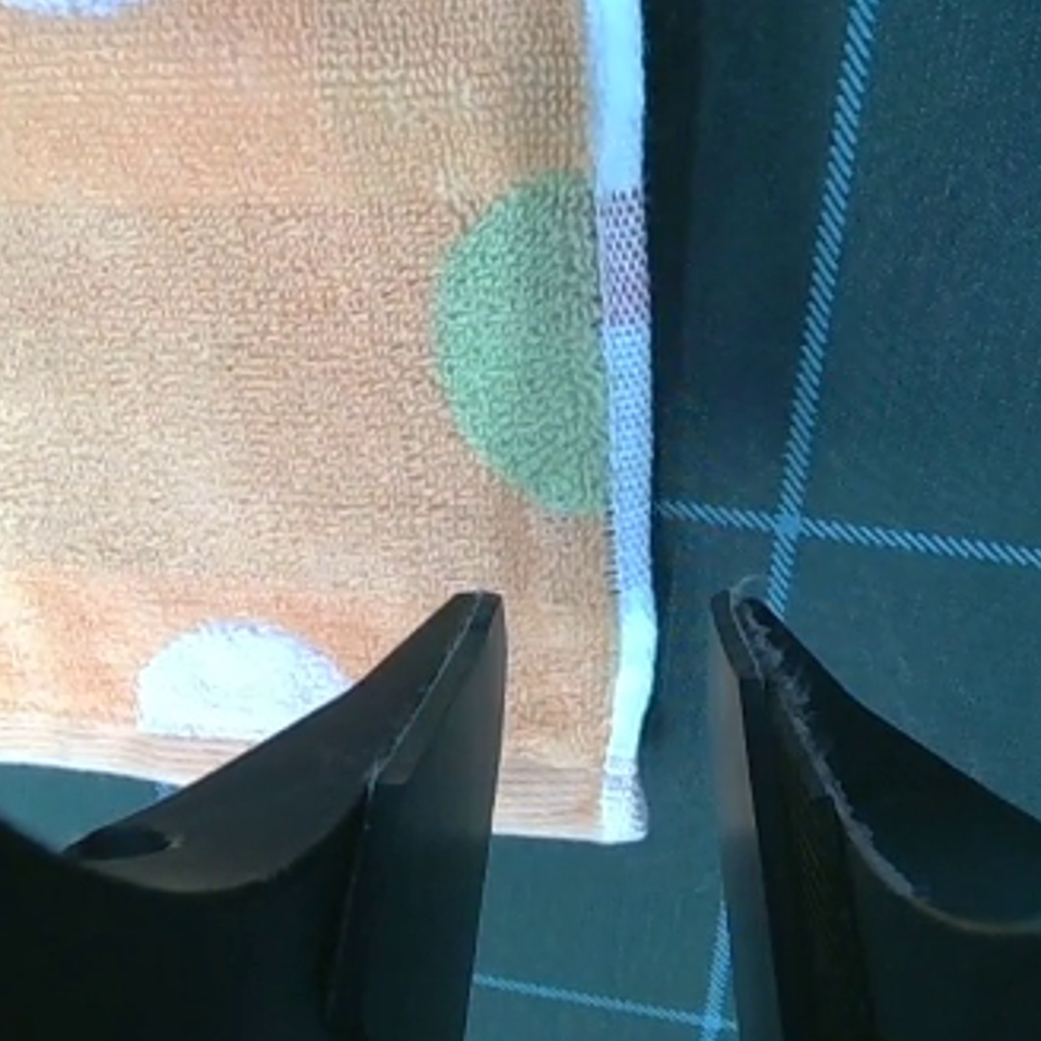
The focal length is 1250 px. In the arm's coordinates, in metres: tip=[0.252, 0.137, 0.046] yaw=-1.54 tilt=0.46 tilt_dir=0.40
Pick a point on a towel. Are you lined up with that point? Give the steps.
Towel: at (128, 230)
Spot straight below the gripper: (643, 509)
Offset right in the picture ≈ -0.073 m
Offset up in the picture ≈ 0.037 m
Picture right, in the arm's axes = (cos(yaw), sin(yaw)) = (cos(-1.54), sin(-1.54)) = (0.031, -1.000)
Picture up, in the arm's axes = (-sin(yaw), cos(yaw)) = (1.000, 0.031)
Move = offset right × picture right + offset up × picture up = -0.073 × (0.031, -1.000) + 0.037 × (1.000, 0.031) = (0.035, 0.074) m
New position = tip + move = (0.252, 0.137) + (0.035, 0.074) = (0.287, 0.211) m
Distance to move = √(0.035² + 0.074²) = 0.082 m
Lined up (within 0.02 m)? 0.082 ≥ 0.02, so no
